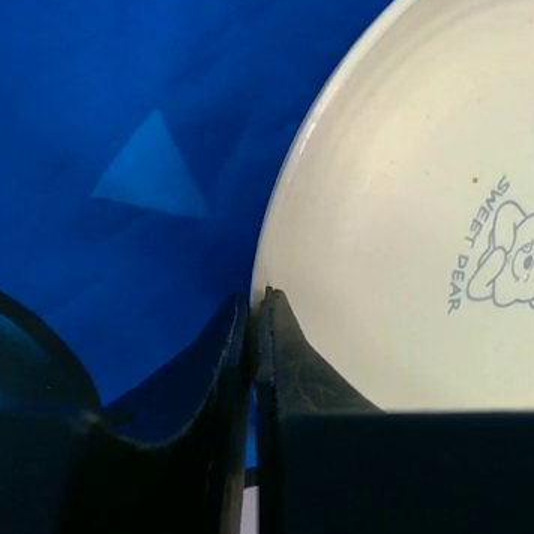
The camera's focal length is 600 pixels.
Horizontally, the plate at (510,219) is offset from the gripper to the right.
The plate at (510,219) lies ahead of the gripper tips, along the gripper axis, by 4 centimeters.
